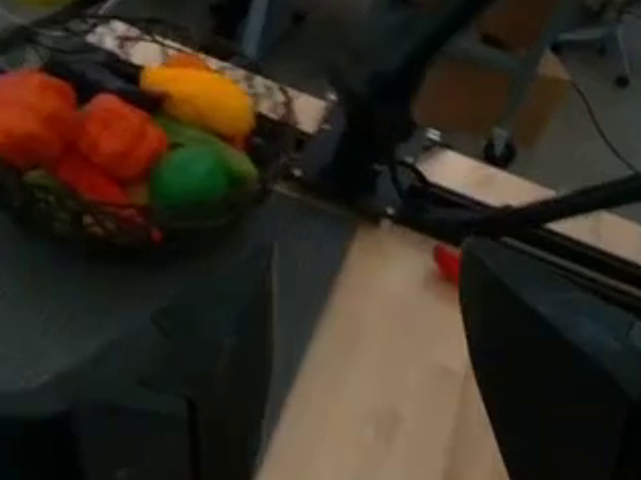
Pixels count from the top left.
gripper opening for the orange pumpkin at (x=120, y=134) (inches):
2.7
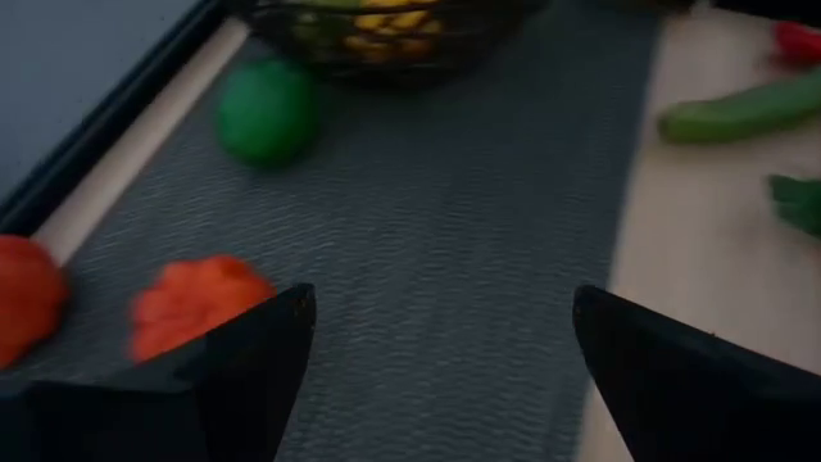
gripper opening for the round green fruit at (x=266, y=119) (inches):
2.6
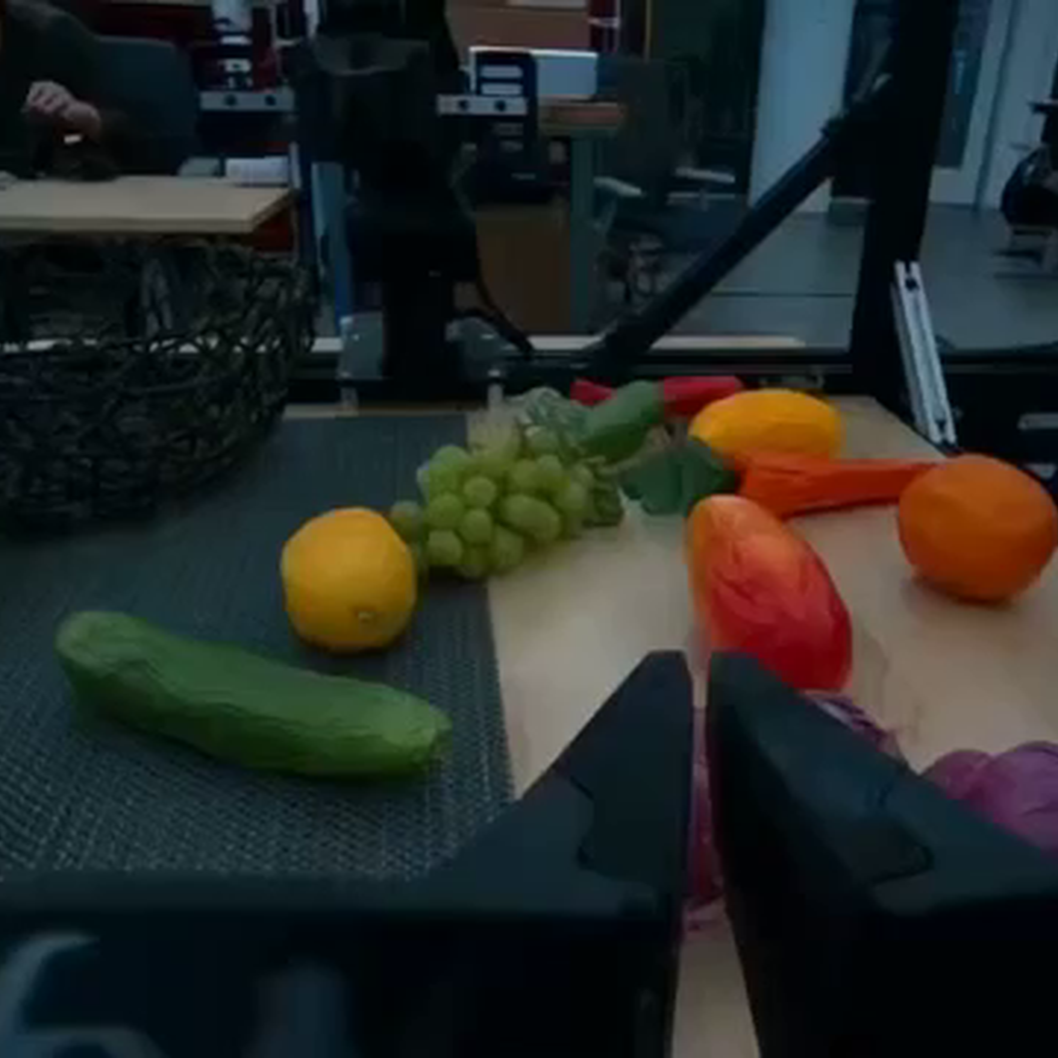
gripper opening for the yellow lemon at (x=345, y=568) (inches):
2.1
